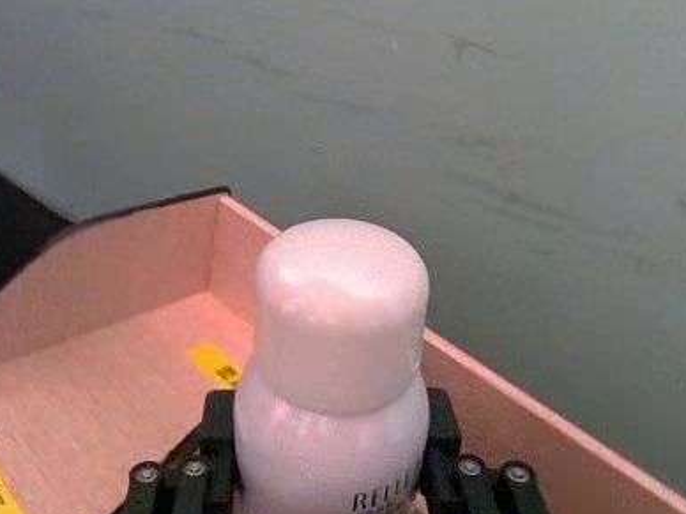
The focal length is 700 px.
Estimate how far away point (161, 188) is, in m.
0.48
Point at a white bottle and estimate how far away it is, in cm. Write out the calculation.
Position in the image: (331, 400)
Edges: (237, 393), (425, 395)
Size in pixels = sqrt((425 - 237)^2 + (395 - 393)^2) = 188 px
Real size ≈ 3.8 cm
Distance from the camera = focal length * real size / size in pixels = 700 * 3.8 / 188 = 14.1 cm
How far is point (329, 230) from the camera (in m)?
0.14
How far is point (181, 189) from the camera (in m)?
0.46
